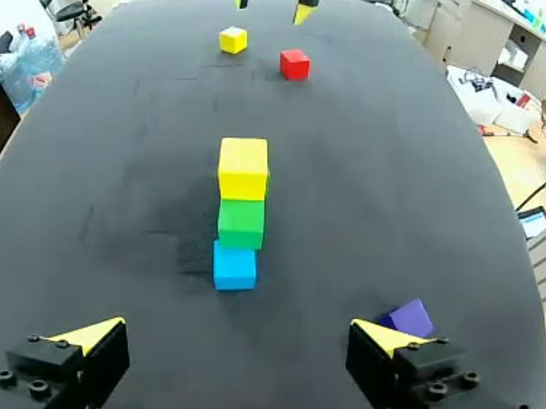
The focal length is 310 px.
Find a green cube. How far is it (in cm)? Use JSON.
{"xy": [240, 216], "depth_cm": 20.6}
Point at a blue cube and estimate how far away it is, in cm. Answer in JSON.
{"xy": [233, 264], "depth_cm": 21.8}
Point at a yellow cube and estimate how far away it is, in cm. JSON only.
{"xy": [243, 155], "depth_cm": 19.4}
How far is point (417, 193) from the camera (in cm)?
28.3
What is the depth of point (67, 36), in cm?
215.8
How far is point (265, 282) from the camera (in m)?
0.24
